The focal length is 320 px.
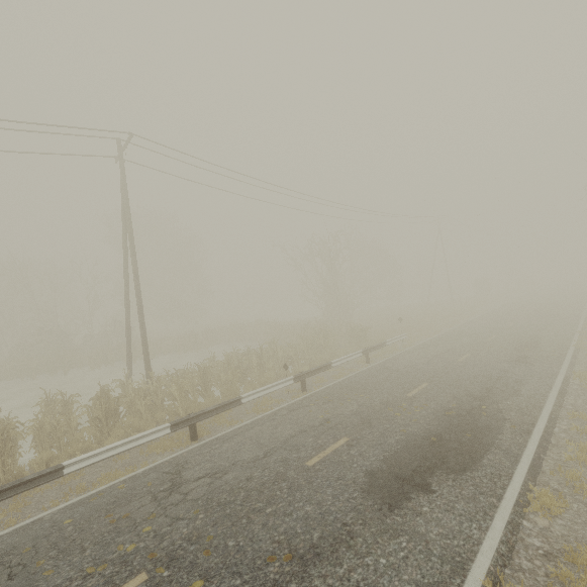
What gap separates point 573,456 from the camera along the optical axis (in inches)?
266

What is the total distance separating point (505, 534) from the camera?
4903 millimetres

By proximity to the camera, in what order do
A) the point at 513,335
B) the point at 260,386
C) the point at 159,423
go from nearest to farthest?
the point at 159,423, the point at 260,386, the point at 513,335

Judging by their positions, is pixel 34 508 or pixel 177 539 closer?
pixel 177 539

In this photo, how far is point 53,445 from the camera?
34.0ft

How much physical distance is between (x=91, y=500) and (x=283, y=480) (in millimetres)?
4224

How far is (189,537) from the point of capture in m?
5.40

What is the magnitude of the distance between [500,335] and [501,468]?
48.4 feet

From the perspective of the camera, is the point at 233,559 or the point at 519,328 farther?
the point at 519,328

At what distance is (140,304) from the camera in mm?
15305

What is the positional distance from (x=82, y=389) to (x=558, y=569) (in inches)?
926

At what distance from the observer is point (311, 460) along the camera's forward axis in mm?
7441

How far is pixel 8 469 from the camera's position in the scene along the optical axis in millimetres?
8586

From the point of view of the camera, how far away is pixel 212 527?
18.3 ft

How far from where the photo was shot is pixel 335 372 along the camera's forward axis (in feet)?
52.7

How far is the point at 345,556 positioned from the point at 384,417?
4977mm

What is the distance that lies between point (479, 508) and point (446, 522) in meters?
0.74

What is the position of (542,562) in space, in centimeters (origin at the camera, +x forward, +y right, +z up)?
(450, 354, -384)

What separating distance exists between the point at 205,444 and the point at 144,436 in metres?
1.64

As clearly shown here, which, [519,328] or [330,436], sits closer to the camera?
[330,436]

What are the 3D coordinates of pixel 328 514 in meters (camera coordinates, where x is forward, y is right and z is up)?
(5.59, 0.62, -3.90)

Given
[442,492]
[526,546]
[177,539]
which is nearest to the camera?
[526,546]
